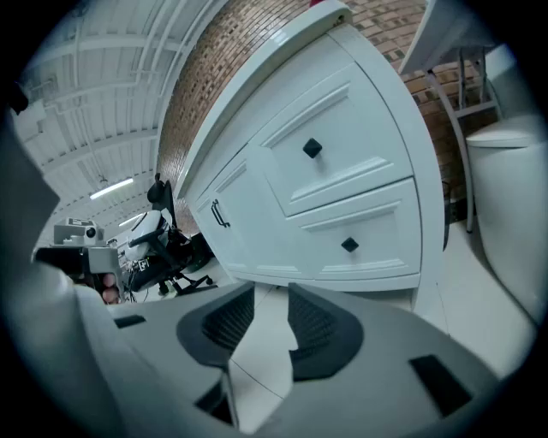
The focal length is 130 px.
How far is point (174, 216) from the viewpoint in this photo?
2.798 ft

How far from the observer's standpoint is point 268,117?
0.24 metres

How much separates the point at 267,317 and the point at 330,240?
0.56 meters

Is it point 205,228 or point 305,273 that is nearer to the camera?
point 305,273

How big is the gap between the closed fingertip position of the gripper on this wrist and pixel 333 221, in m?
0.21

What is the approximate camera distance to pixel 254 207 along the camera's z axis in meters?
0.39

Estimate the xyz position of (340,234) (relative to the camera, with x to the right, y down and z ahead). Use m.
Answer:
(0.154, 0.042, 0.276)

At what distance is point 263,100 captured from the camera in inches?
9.07

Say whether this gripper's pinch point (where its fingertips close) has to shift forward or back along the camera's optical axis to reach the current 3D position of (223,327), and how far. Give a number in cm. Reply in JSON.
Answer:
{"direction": "back", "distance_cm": 4.6}

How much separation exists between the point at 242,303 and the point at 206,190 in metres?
0.54

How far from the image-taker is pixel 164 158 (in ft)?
5.98

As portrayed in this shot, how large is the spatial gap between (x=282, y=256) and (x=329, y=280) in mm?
161

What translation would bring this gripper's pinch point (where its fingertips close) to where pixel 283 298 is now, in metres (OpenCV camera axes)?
(0.064, 0.405, 0.545)

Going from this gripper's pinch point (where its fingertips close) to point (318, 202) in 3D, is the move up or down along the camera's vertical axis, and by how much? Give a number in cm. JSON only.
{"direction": "up", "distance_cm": 8.4}

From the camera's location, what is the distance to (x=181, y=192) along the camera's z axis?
0.62 m

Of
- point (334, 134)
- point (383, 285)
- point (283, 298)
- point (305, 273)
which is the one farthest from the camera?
point (283, 298)

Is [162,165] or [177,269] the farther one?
[162,165]

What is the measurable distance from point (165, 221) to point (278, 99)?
3.376ft

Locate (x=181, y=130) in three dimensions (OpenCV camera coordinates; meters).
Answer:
(-1.110, -1.044, 1.191)

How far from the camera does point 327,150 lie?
219 mm

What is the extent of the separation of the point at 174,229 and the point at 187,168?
52.8cm

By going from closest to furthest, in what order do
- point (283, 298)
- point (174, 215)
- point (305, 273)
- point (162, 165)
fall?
point (305, 273) < point (283, 298) < point (174, 215) < point (162, 165)

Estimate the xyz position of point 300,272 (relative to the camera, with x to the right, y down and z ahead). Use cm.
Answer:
(8.9, 18.3, 39.6)

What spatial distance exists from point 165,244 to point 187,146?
1.18 metres

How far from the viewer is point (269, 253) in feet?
1.47

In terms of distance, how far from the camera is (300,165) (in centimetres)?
26.1
